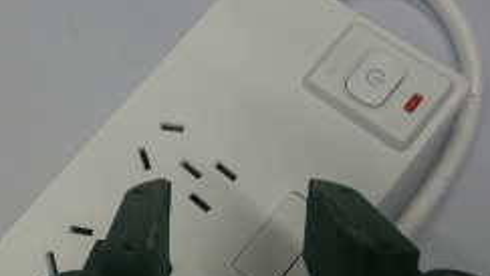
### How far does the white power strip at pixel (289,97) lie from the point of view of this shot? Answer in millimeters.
141 millimeters

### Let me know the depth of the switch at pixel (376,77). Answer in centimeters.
13.6 centimeters

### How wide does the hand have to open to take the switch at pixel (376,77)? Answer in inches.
0.5 inches

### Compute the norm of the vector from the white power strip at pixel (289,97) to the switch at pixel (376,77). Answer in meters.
0.027 meters

